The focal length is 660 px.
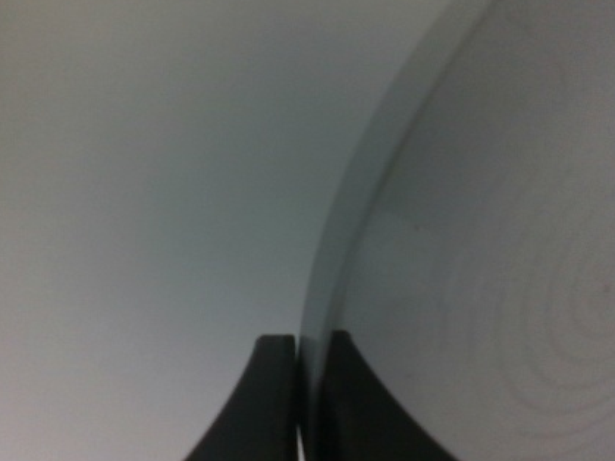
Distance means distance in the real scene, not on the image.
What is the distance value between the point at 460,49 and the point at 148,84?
0.083m

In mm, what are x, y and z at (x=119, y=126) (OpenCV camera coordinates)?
(-48, -27, 169)

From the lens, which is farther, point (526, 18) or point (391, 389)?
point (391, 389)

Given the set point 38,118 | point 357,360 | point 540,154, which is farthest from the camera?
point 38,118

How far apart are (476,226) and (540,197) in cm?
1.4

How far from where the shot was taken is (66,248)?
0.576ft

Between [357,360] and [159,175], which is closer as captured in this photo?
[357,360]

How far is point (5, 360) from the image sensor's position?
7.11 inches

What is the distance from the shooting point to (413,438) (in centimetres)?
8.2

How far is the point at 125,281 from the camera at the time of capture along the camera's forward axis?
181mm

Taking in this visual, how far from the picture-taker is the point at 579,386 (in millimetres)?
157

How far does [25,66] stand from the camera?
0.161 metres

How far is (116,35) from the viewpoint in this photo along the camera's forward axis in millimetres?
163

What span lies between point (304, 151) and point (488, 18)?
0.060 meters

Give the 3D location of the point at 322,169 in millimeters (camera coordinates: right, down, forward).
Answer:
(4, -17, 183)

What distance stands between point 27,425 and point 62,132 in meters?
0.085

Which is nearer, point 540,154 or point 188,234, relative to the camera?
point 540,154

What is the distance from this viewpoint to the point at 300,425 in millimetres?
110

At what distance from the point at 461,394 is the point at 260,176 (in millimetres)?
77

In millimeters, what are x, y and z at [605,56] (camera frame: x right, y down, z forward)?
(52, -31, 120)

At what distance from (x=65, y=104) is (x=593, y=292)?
0.429ft

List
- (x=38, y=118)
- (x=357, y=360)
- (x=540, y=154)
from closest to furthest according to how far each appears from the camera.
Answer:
(x=357, y=360), (x=540, y=154), (x=38, y=118)

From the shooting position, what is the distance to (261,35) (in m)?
0.170
